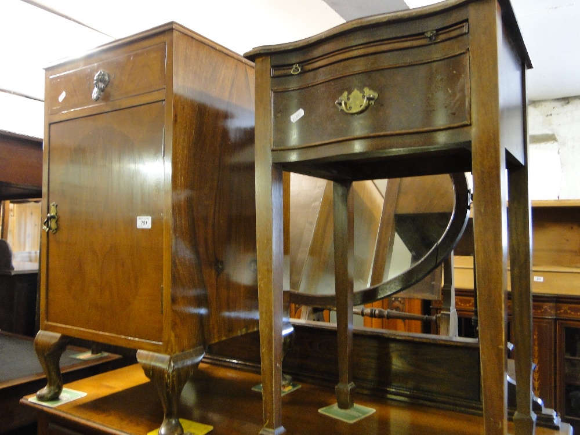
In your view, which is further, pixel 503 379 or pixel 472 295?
pixel 472 295

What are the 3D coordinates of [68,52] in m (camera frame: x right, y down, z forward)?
(-1.33, -0.99, 2.73)

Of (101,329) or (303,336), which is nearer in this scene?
(101,329)

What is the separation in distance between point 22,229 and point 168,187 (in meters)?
7.58

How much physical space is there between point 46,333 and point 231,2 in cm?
157

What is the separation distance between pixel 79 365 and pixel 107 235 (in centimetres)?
104

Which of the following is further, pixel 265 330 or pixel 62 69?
pixel 62 69

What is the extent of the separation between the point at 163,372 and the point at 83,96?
0.77 m

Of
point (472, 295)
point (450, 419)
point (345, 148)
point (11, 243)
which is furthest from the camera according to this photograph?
point (11, 243)

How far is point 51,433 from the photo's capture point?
50.7 inches

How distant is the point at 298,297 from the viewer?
1800 millimetres

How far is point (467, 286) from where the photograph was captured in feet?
9.45

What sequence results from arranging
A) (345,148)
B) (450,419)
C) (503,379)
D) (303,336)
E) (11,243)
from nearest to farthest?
(503,379) → (345,148) → (450,419) → (303,336) → (11,243)

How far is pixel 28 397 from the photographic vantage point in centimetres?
137

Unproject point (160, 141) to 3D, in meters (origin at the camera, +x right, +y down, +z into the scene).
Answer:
(-0.31, -0.18, 1.08)

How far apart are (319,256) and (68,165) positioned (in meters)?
1.27

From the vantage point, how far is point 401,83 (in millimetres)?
833

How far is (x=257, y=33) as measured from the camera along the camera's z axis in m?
2.40

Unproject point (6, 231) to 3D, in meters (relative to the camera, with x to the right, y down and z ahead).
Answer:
(-4.33, 0.21, 6.97)

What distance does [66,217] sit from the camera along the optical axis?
4.24ft

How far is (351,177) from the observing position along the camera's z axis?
4.41ft

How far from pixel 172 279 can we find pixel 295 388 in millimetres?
604

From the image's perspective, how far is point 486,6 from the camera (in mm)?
764
